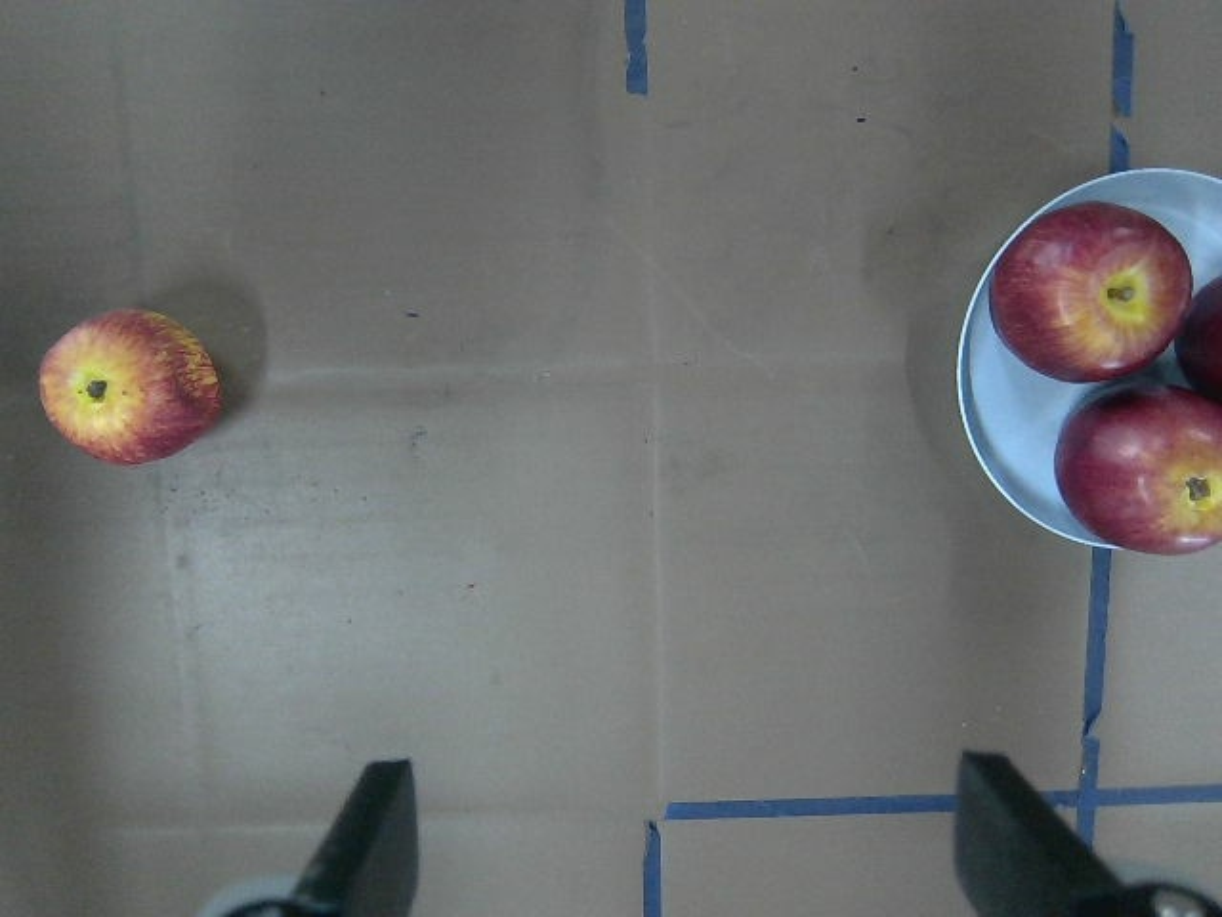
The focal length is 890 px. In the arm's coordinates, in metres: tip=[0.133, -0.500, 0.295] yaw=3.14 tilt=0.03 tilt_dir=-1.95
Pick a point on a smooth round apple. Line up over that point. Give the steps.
Smooth round apple: at (1093, 285)
Going straight down, the gripper lands at: (637, 529)
Error right in the picture ≈ 0.192 m
Error up in the picture ≈ 0.110 m
Picture right, in the arm's axes = (cos(yaw), sin(yaw)) = (cos(3.14), sin(3.14)) = (-1.000, 0.002)
Picture up, in the arm's axes = (-sin(yaw), cos(yaw)) = (-0.002, -1.000)
Move = error right × picture right + error up × picture up = 0.192 × (-1.000, 0.002) + 0.110 × (-0.002, -1.000) = (-0.192, -0.110) m
New position = tip + move = (0.133, -0.500) + (-0.192, -0.110) = (-0.059, -0.610) m
Distance to move = √((-0.192)² + (-0.110)²) = 0.221 m
Lined up before the move (within 0.02 m)? 0.221 ≥ 0.02, so no
